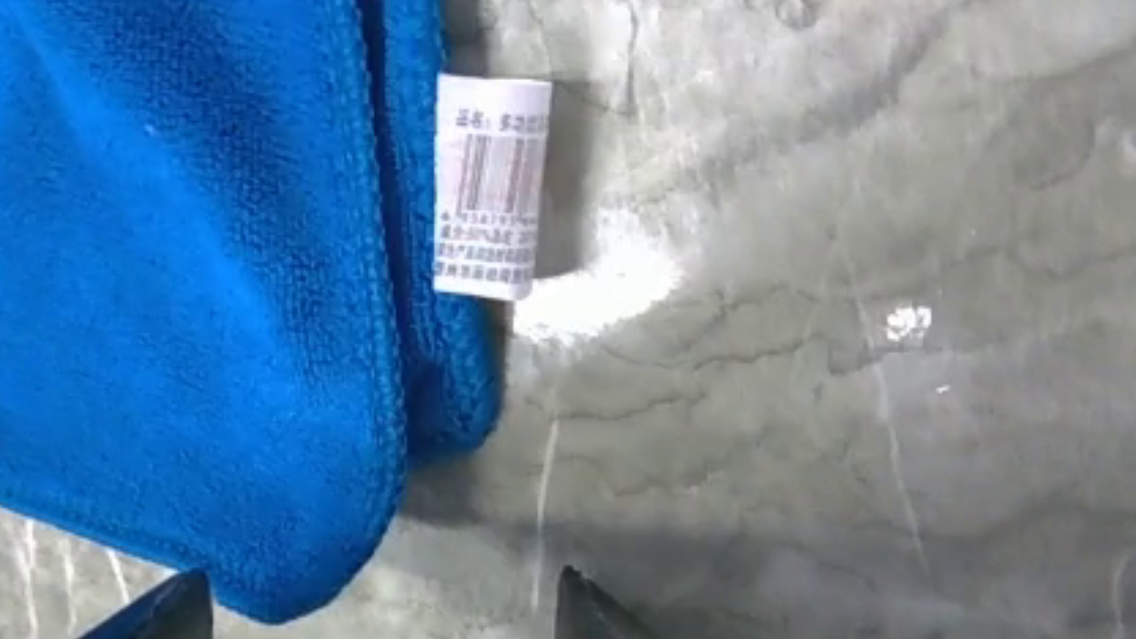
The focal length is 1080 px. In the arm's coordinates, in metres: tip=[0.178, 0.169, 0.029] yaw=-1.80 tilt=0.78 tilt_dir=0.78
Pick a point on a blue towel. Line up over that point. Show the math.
Blue towel: pixel (9, 132)
Where the gripper would land: (462, 547)
Offset right in the image ≈ -0.086 m
Offset up in the image ≈ 0.053 m
Image right, in the arm's axes = (cos(yaw), sin(yaw)) = (cos(-1.80), sin(-1.80)) = (-0.227, -0.974)
Image up, in the arm's axes = (-sin(yaw), cos(yaw)) = (0.974, -0.227)
Move = offset right × image right + offset up × image up = -0.086 × (-0.227, -0.974) + 0.053 × (0.974, -0.227) = (0.071, 0.072) m
Target = tip + move = (0.178, 0.169) + (0.071, 0.072) = (0.249, 0.241) m
Distance to move = √(0.071² + 0.072²) = 0.101 m
Lined up to begin with (within 0.02 m)? 0.101 ≥ 0.02, so no
